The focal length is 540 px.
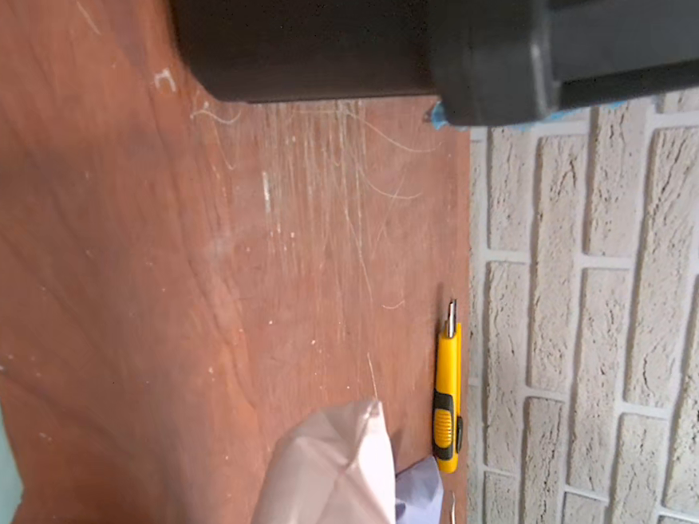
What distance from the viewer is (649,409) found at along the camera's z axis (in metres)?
0.565

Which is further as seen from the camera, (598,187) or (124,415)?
(598,187)

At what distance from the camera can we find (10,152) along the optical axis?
129 millimetres

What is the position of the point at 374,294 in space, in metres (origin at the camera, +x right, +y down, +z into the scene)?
(0.014, 0.021, 0.342)

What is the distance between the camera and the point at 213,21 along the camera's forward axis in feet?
0.532

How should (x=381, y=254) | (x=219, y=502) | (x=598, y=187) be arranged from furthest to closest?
(x=598, y=187)
(x=381, y=254)
(x=219, y=502)

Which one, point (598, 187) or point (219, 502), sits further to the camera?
point (598, 187)

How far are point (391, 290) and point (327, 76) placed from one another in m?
0.225

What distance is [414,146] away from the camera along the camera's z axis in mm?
388

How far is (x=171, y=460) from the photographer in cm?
18.3

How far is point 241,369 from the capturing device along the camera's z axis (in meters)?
0.218

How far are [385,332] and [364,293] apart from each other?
0.151 feet

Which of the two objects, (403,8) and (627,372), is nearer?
(403,8)

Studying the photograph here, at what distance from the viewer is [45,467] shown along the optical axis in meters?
0.138

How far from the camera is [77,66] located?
0.476ft

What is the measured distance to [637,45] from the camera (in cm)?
12.6

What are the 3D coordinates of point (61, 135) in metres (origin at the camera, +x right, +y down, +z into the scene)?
(-0.079, -0.032, 0.141)

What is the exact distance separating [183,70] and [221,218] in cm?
5.0

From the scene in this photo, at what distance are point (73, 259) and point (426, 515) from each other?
0.935 ft

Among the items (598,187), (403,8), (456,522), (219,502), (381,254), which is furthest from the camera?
(456,522)

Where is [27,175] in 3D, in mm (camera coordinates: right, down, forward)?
(-83, -20, 133)

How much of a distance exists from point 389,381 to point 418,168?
144mm

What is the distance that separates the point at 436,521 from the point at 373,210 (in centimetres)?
20.0
